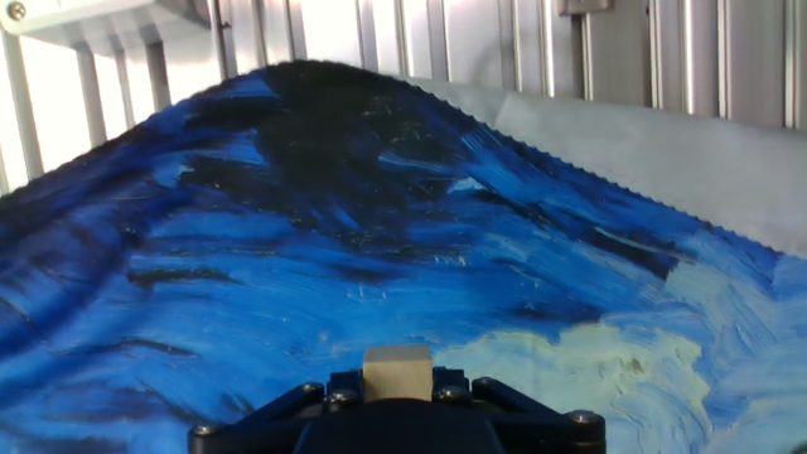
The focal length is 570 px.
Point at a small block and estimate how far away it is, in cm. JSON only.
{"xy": [397, 370], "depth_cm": 14.1}
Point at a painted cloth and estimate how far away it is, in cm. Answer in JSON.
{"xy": [315, 252], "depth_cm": 33.9}
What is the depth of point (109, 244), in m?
0.335
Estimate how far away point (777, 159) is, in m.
0.328
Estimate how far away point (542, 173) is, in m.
0.334
